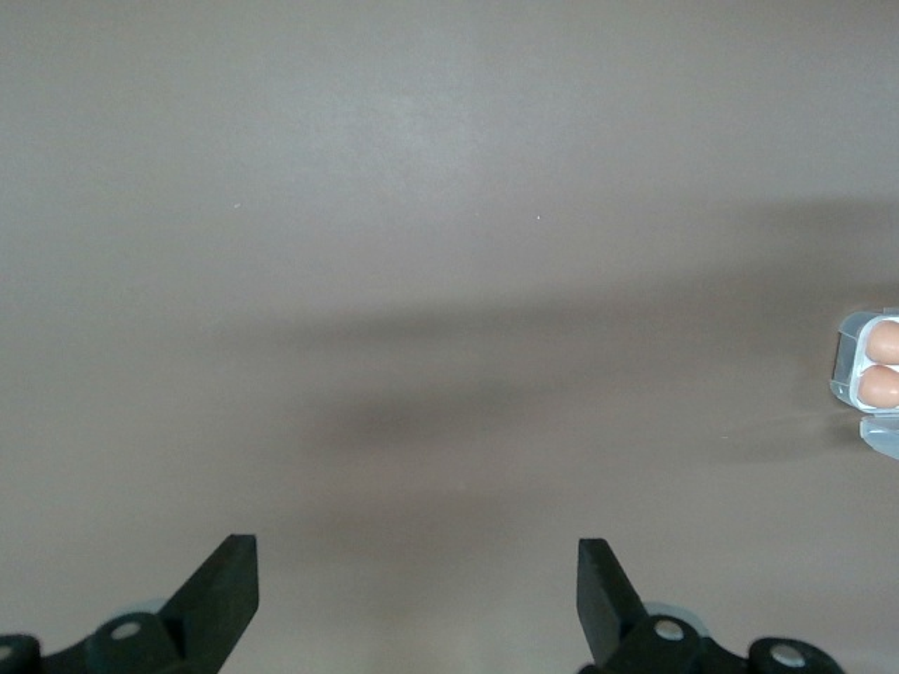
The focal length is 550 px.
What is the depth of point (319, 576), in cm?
58.2
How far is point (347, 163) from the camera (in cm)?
48.9
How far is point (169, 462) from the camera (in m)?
0.54
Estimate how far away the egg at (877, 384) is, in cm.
53.7
